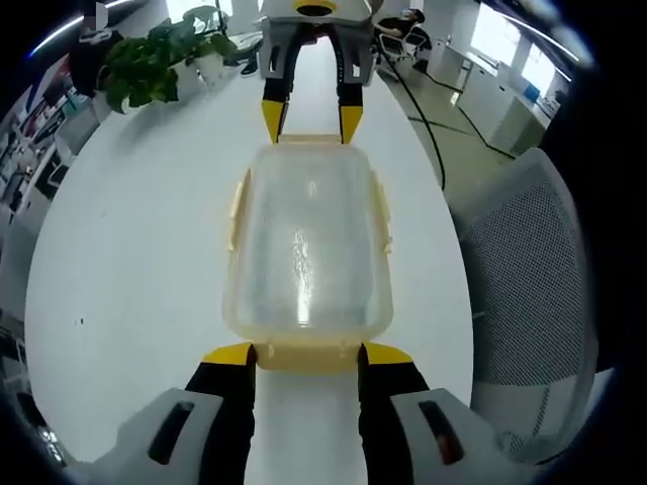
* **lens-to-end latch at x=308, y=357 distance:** 10.6 cm.
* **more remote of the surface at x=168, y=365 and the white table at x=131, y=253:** The white table at x=131, y=253.
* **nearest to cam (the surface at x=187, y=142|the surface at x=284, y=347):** The surface at x=284, y=347.
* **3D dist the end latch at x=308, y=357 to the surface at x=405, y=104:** 240.4 cm.
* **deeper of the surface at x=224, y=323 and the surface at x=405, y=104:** The surface at x=405, y=104.
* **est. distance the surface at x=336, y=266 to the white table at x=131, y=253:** 29.1 cm.
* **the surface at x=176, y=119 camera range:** 36.2 cm.
